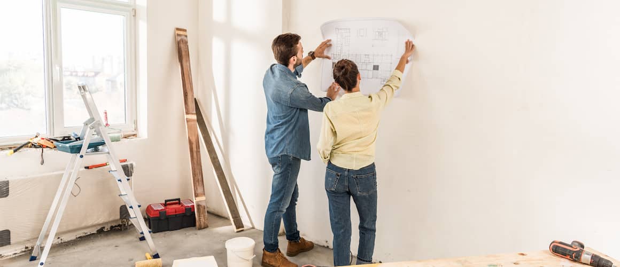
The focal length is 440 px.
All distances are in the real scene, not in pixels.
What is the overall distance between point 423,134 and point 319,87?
887 mm

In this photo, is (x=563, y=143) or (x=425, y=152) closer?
(x=563, y=143)

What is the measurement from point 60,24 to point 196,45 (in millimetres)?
1152

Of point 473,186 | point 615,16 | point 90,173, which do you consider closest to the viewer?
point 615,16

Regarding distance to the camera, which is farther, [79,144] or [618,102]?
[79,144]

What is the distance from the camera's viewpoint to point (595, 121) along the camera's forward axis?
217 centimetres

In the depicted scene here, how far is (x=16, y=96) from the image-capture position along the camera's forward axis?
332 cm

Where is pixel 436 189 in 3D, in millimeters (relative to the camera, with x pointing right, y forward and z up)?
(804, 2783, -358)

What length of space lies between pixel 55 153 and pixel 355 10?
252 cm

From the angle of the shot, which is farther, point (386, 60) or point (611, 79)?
point (386, 60)

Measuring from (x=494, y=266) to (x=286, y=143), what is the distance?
1.53 m

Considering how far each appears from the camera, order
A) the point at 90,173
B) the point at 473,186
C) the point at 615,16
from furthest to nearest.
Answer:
1. the point at 90,173
2. the point at 473,186
3. the point at 615,16

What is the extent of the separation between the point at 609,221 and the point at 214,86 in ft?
10.4

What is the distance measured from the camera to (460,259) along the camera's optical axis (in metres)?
1.80

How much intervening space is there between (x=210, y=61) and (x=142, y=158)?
1.07 metres

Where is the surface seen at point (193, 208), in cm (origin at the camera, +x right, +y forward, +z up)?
(-104, 390, -67)

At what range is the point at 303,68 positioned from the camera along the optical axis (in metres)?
3.21

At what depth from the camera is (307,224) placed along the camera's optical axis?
139 inches

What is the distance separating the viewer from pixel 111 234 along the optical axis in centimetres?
366

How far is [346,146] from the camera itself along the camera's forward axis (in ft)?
8.13

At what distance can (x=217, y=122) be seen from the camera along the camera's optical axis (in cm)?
411

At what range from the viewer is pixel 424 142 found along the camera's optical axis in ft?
9.21

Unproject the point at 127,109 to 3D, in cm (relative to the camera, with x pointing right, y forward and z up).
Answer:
(-166, 399, 22)
